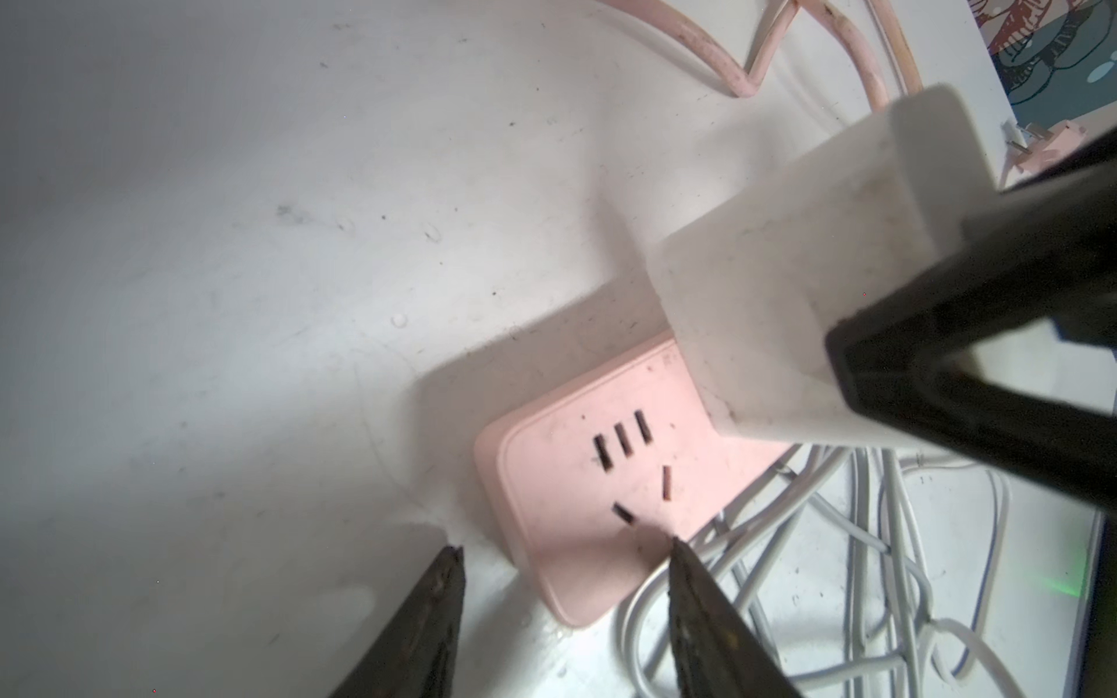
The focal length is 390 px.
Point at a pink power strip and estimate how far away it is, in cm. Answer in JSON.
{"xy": [607, 466], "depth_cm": 8.8}
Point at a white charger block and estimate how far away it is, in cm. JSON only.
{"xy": [835, 231], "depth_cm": 6.8}
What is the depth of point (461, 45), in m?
0.113
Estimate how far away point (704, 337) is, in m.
0.098
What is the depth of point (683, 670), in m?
0.083
